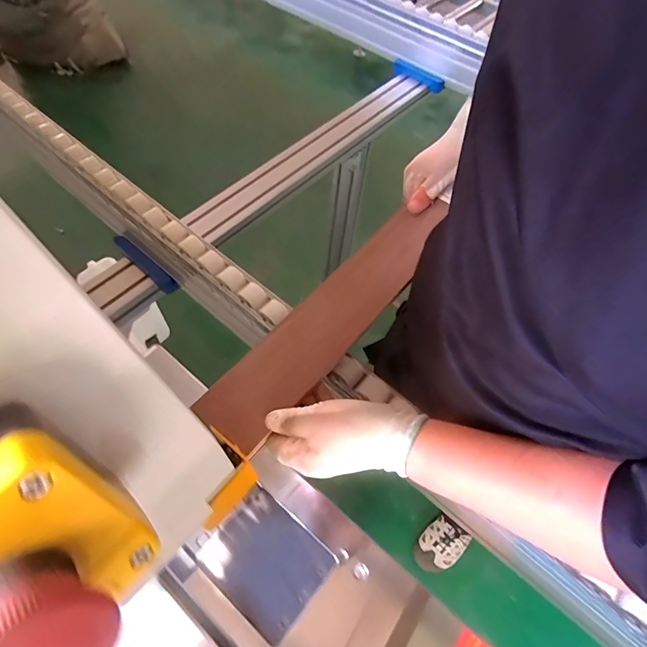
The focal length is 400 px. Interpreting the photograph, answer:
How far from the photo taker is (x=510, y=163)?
0.846 feet

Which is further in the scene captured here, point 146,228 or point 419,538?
point 419,538

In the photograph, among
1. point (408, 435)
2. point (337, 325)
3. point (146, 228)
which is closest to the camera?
point (408, 435)

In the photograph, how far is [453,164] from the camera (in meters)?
0.54

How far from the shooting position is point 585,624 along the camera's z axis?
0.46 metres

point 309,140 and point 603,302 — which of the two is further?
point 309,140

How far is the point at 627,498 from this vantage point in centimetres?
27.0

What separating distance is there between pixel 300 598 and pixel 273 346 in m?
0.23

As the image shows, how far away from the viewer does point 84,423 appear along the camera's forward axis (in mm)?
169

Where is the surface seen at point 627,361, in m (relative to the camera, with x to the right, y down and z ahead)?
(0.147, 0.018, 0.195)

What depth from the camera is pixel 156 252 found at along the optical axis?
2.128ft

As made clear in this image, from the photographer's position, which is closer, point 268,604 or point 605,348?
point 605,348

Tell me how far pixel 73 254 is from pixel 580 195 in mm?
1134

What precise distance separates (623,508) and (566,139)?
0.24 meters

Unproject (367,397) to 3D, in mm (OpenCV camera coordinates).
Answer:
(49, 83, 454)

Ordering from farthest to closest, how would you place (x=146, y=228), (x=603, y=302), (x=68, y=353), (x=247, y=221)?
(x=247, y=221)
(x=146, y=228)
(x=603, y=302)
(x=68, y=353)

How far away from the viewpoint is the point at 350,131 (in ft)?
2.92

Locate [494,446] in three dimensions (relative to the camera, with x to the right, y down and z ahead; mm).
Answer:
(136, 98, 321)

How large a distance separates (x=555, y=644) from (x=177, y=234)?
143.3 cm

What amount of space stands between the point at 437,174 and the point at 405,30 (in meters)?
0.65

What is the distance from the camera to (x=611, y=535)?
262mm

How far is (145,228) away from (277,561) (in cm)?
45.6

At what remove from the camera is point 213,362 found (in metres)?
1.61
